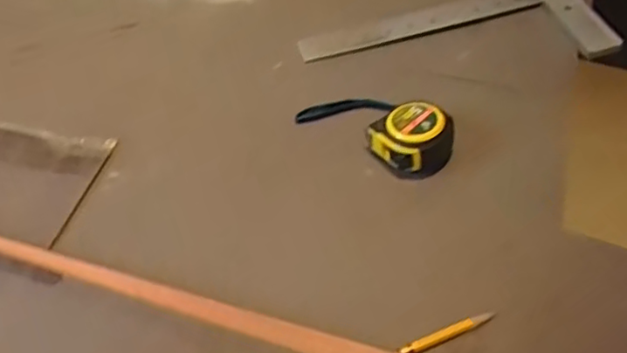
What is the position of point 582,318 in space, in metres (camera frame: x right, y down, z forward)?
(0.199, 0.105, 0.482)

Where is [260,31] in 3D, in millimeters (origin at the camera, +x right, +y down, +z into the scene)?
(-60, -164, 737)

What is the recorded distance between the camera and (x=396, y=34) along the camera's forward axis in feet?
2.361

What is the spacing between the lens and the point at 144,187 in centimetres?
58.9

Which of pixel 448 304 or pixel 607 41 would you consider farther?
pixel 607 41

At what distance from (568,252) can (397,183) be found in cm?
15.4

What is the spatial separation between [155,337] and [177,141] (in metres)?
0.215

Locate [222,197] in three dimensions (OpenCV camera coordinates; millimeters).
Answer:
(-83, 19, 593)

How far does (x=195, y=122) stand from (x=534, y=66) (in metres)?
0.345

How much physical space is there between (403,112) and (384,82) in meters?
0.096

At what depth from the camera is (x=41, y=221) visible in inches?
21.73

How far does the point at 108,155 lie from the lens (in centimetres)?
60.2

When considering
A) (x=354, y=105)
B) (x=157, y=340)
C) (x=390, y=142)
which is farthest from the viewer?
(x=354, y=105)

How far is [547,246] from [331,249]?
174 millimetres

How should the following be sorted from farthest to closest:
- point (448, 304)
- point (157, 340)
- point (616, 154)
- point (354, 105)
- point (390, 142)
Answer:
1. point (616, 154)
2. point (354, 105)
3. point (390, 142)
4. point (448, 304)
5. point (157, 340)

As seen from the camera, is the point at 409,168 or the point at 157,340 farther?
the point at 409,168

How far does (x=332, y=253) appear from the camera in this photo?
0.555m

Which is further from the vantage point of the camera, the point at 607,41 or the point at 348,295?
the point at 607,41

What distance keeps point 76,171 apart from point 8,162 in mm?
66

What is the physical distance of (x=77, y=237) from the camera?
54.9 cm

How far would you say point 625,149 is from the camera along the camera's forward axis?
1.109m

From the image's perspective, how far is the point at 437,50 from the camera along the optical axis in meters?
0.713

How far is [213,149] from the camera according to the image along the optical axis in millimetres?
614
